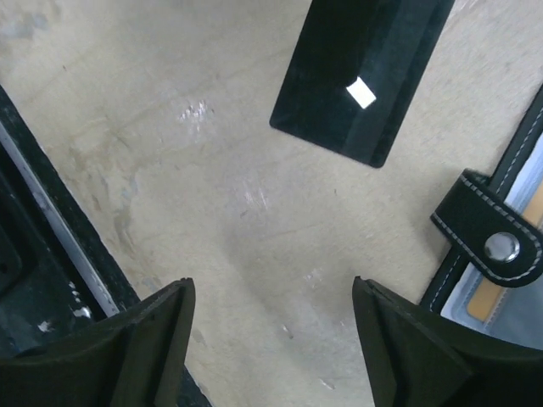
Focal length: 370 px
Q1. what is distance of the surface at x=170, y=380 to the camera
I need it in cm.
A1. It's 12.0 centimetres away.

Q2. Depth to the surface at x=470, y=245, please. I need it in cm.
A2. It's about 11.9 centimetres away.

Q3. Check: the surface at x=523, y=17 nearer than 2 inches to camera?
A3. No

